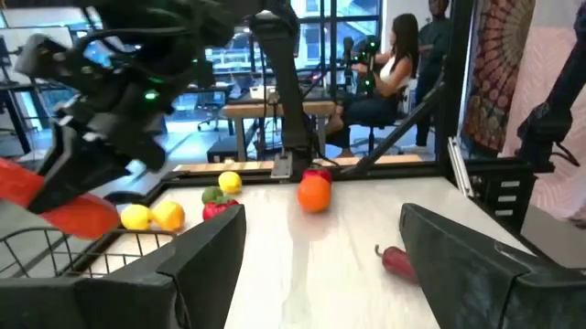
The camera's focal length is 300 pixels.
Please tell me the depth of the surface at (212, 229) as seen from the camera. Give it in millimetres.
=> 81
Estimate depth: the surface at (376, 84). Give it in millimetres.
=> 2446
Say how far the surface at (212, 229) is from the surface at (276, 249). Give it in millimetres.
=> 449
